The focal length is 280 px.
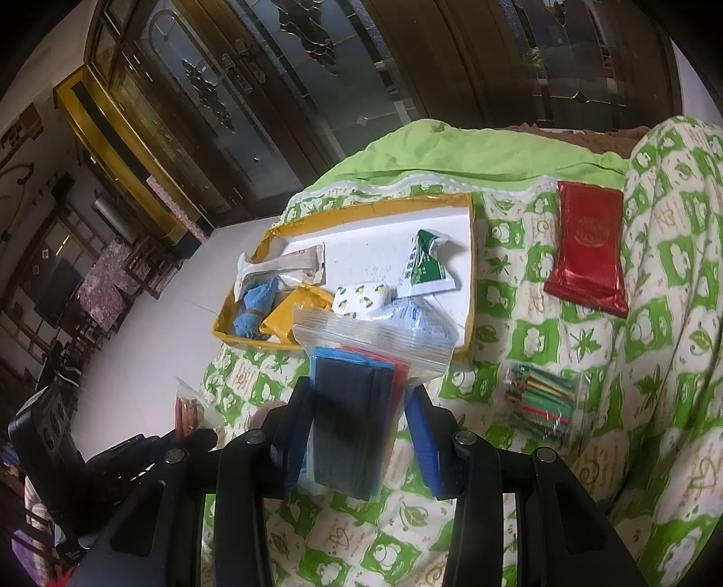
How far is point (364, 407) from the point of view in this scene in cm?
10.7

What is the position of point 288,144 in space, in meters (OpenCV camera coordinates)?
(-0.361, -0.870, 1.223)

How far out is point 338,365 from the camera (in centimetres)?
10.8

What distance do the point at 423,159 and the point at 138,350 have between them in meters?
2.59

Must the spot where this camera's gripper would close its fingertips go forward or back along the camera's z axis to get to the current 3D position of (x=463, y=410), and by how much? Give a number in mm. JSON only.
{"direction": "forward", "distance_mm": 62}

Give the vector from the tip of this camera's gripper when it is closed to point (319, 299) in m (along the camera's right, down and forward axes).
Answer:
(-0.042, -0.050, 0.167)

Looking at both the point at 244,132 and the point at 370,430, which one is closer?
the point at 370,430

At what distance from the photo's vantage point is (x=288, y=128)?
3.683ft

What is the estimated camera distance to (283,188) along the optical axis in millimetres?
1564

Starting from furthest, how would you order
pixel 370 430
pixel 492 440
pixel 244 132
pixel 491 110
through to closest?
pixel 244 132 > pixel 491 110 > pixel 492 440 > pixel 370 430

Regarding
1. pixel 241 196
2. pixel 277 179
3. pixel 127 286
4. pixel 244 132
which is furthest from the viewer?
pixel 127 286

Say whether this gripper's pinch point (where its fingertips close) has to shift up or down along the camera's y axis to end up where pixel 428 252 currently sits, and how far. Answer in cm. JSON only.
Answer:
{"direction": "up", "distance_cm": 9.3}

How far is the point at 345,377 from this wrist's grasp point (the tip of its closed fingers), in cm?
2.5

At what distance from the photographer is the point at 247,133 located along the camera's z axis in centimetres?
124.4

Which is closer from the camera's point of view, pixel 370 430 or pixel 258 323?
pixel 370 430

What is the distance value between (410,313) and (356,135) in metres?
1.12

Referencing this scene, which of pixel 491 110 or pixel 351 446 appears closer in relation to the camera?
pixel 351 446

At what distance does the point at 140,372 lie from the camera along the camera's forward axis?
5.369 feet

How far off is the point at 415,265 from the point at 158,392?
1.78 m

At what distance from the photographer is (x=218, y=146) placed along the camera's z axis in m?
1.42

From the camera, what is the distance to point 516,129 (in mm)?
391

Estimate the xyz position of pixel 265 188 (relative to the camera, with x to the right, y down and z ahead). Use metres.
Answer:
(-0.610, -0.815, 1.633)

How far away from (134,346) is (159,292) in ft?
1.97

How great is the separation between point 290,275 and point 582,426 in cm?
34.2

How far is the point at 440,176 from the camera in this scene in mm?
302

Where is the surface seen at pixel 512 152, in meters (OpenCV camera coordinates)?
(0.208, -0.214, 0.285)
